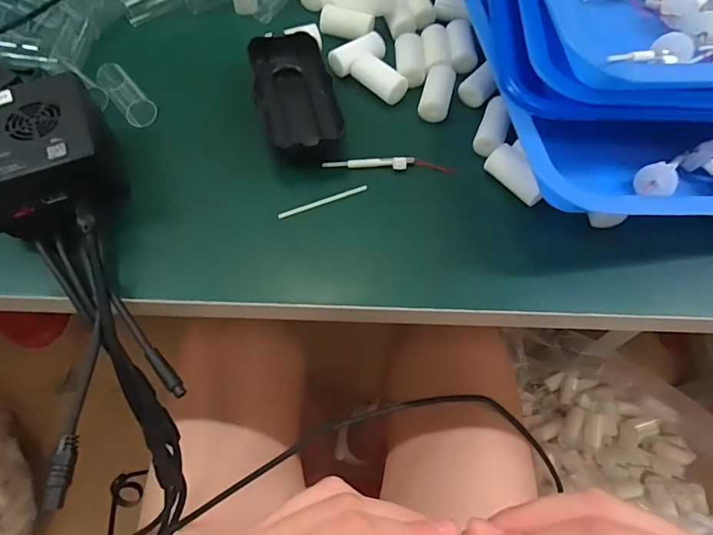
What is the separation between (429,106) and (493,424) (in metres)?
0.27

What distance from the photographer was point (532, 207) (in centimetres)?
29.4

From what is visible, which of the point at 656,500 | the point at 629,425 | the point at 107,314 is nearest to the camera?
the point at 107,314

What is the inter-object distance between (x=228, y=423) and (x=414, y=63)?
32.4cm

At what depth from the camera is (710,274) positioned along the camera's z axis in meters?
0.30

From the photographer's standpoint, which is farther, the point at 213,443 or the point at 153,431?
the point at 213,443

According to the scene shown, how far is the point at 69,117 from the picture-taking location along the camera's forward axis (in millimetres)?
267

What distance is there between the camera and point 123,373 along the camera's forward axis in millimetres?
261

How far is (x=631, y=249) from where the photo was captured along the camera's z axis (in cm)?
29.8

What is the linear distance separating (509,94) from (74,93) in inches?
10.16

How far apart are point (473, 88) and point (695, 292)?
0.20 meters

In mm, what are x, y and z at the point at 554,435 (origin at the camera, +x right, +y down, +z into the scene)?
(253, 215, 596)

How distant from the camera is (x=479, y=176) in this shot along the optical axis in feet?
1.01

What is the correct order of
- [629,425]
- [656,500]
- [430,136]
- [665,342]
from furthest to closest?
[665,342]
[629,425]
[656,500]
[430,136]

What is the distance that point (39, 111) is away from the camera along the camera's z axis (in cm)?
27.3

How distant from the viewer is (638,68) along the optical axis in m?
0.24

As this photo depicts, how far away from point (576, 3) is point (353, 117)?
15.7 cm

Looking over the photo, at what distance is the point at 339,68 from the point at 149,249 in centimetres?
18.9

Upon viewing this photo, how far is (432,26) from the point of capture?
0.37m

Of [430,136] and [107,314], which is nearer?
[107,314]

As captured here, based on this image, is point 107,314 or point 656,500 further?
point 656,500

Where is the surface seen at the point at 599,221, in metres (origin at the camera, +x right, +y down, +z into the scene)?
(0.149, -0.028, 0.286)

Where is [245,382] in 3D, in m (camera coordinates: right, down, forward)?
(-0.099, 0.103, 0.416)
